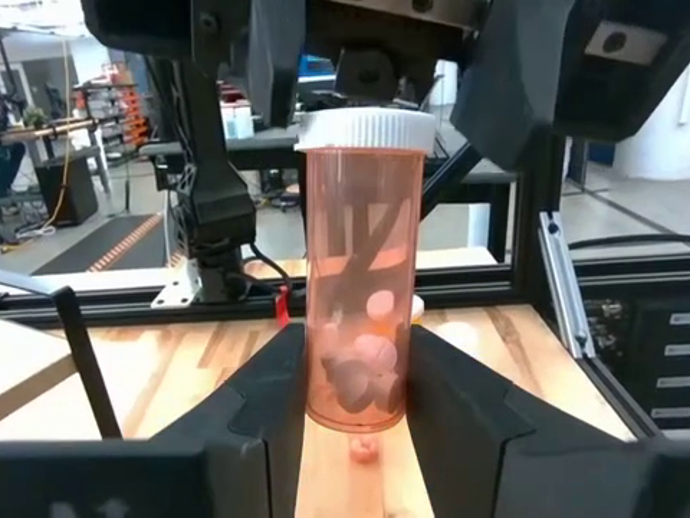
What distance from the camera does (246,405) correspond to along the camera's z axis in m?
0.067

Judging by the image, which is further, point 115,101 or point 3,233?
point 115,101

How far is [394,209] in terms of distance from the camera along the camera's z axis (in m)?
0.091

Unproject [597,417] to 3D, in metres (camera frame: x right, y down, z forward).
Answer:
(0.190, 0.121, 0.364)

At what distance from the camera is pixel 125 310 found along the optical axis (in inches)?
21.13

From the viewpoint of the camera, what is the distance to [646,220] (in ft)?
9.520

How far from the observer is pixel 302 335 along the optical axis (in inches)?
3.83

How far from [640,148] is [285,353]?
4278mm

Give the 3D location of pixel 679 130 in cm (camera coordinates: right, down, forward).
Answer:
(237.5, -91.8, 347.9)

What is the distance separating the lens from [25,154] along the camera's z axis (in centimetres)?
378.5

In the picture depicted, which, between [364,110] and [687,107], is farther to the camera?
[687,107]

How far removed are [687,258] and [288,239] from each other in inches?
101.15

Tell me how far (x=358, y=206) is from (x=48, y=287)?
0.195 metres

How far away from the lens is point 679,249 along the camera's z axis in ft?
1.917

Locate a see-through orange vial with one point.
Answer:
(361,274)

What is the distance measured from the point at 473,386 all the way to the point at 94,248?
3.588 m

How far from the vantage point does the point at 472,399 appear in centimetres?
7.1

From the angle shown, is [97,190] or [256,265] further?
[97,190]
